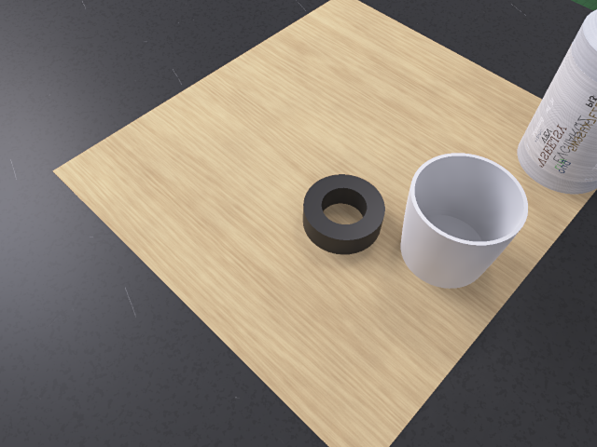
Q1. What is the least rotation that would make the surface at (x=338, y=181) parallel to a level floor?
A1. 0 deg

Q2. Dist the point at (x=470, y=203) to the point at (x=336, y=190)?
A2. 4 inches

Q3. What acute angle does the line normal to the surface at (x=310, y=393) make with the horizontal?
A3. 90 deg

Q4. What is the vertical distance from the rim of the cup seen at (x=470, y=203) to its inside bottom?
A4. 2 inches

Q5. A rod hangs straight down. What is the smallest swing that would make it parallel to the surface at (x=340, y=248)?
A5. 0 deg

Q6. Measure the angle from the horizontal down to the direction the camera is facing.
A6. 56 deg

